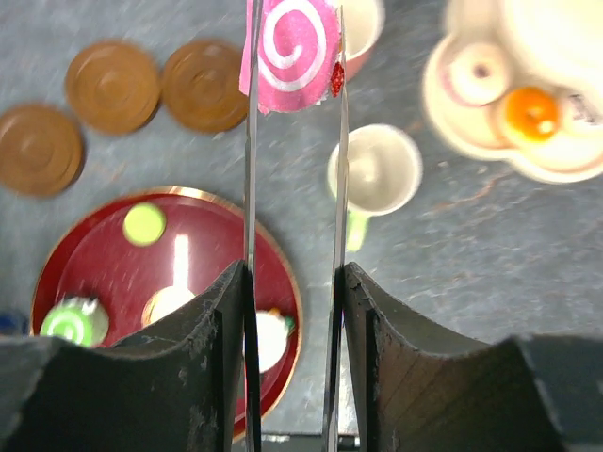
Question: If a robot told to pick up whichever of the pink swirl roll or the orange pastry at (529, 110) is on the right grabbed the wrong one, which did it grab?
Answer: the pink swirl roll

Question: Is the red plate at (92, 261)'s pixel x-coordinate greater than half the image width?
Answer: no

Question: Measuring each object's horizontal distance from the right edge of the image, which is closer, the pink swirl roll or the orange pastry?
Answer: the orange pastry

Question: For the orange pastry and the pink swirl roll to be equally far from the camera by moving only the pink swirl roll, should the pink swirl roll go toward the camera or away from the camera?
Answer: away from the camera

